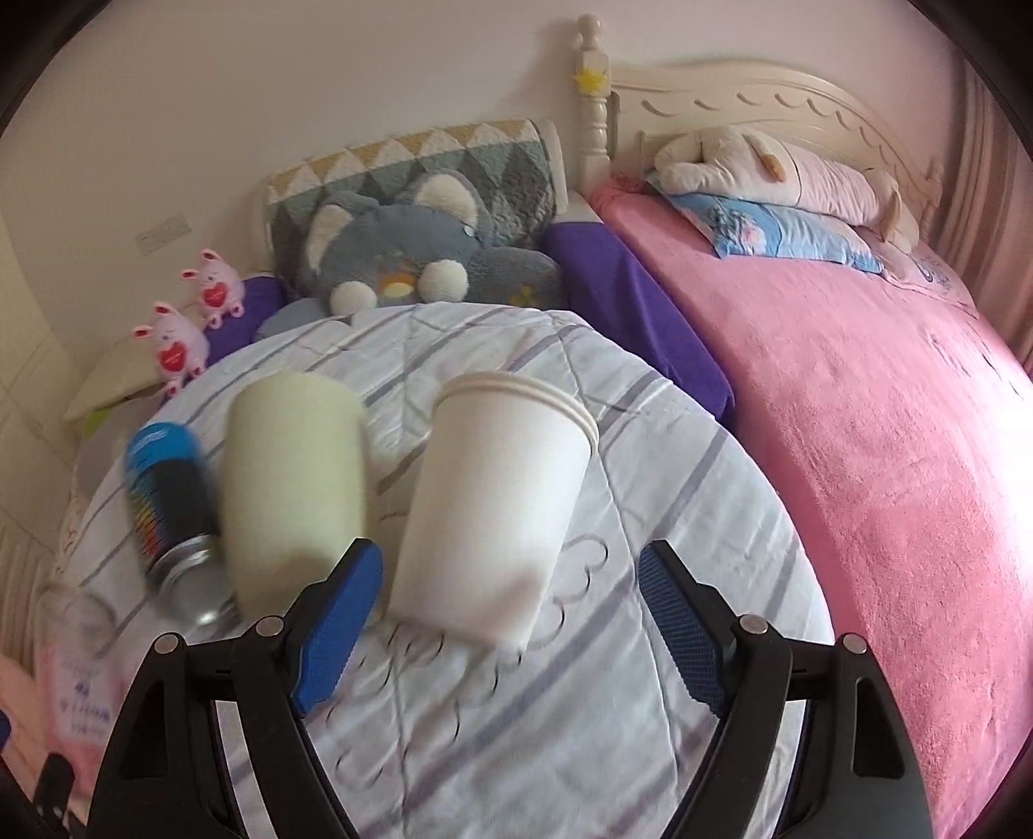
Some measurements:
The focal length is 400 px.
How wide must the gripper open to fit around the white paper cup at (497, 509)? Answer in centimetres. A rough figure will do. roughly 6 centimetres
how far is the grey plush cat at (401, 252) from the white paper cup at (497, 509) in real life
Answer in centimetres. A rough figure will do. roughly 69 centimetres
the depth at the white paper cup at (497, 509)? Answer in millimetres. roughly 129 millimetres
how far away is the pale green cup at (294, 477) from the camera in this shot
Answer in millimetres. roughly 137 millimetres
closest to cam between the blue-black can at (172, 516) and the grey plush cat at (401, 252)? the blue-black can
